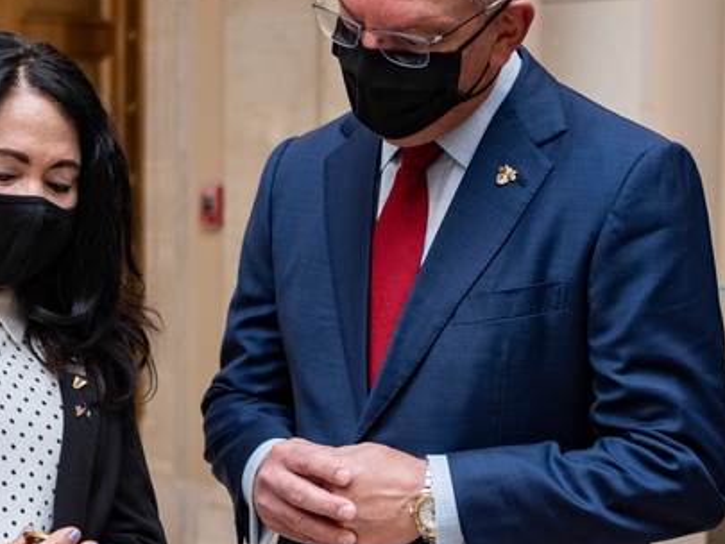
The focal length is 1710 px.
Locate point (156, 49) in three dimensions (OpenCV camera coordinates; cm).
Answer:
(-79, -86, 655)

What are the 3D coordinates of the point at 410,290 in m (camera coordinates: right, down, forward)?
(0.06, 0.02, 2.16)

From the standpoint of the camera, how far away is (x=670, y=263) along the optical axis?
81.6 inches

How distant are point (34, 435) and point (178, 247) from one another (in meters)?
4.42

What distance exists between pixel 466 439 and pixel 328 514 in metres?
0.20

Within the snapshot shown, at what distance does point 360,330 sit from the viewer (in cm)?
221

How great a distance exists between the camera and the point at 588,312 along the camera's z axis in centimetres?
211

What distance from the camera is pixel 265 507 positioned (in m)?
2.14

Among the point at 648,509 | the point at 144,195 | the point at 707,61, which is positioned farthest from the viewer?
the point at 144,195

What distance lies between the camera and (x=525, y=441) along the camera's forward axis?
83.8 inches

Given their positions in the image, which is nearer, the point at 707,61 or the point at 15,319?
the point at 15,319

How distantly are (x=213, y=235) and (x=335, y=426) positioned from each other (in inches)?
171

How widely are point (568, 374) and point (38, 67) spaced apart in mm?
792

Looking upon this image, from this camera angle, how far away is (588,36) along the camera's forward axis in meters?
5.40

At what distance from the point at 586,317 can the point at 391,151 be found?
0.38 meters

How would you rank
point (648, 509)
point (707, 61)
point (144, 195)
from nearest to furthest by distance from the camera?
1. point (648, 509)
2. point (707, 61)
3. point (144, 195)

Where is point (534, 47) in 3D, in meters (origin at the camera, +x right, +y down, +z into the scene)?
(0.53, -0.70, 5.36)

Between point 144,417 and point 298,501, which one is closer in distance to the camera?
point 298,501

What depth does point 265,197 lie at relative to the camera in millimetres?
2403

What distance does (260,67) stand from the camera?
20.4ft

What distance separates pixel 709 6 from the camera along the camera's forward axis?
5238mm

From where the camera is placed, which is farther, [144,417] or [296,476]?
[144,417]

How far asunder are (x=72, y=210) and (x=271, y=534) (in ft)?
1.65
